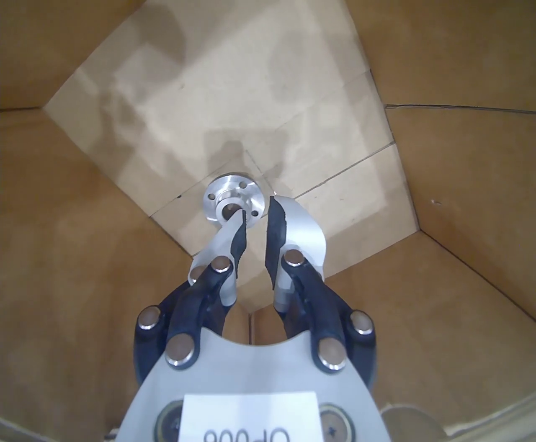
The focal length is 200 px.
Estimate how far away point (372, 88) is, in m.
0.146
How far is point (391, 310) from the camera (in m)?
0.169
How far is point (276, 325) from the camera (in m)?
0.229
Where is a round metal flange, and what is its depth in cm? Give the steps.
Position in the image: (231, 192)
Endpoints: (203, 198), (264, 201)
Size in the image = sqrt((264 - 203)**2 + (201 - 198)**2) = 61 px
Real size ~ 5.4 cm
Depth = focal length * real size / size in the image = 200 * 5.4 / 61 = 17.7 cm
